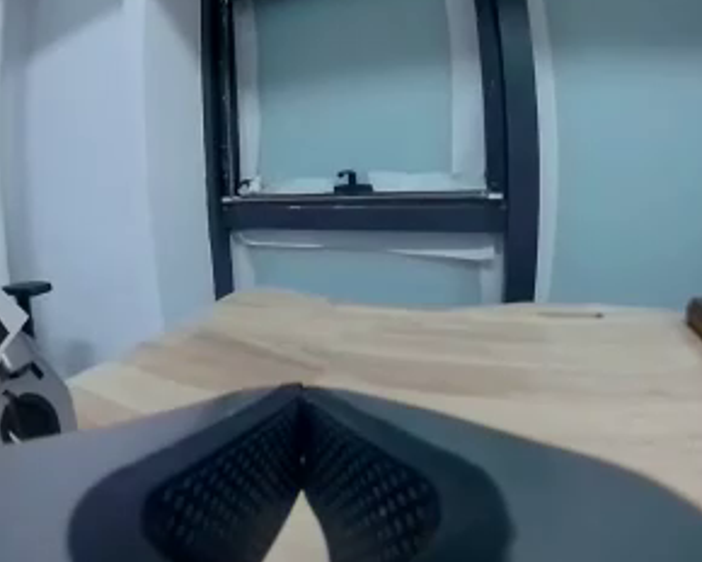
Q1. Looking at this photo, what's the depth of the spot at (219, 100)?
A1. 1001 mm

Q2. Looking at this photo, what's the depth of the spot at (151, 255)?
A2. 897 mm

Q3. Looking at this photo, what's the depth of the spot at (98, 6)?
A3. 752 mm

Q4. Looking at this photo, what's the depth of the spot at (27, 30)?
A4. 869 mm

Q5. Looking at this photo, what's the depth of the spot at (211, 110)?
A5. 1000 mm

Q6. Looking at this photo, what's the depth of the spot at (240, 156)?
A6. 1090 mm

